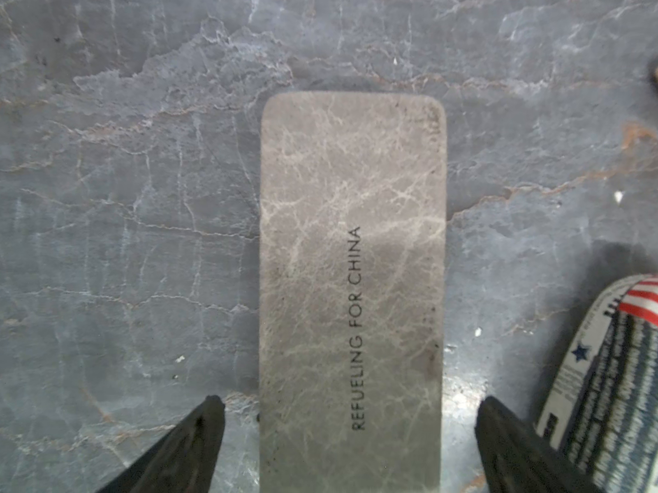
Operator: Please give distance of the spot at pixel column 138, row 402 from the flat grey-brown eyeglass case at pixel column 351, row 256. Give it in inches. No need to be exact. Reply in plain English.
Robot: It comes to 5 inches.
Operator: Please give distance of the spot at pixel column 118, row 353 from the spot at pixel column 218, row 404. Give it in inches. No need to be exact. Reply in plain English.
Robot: It comes to 3 inches.
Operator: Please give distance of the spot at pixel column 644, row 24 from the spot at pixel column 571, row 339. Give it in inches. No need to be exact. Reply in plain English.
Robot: It comes to 6 inches.
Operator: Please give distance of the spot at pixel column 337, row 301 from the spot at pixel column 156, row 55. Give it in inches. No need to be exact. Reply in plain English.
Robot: It comes to 5 inches.
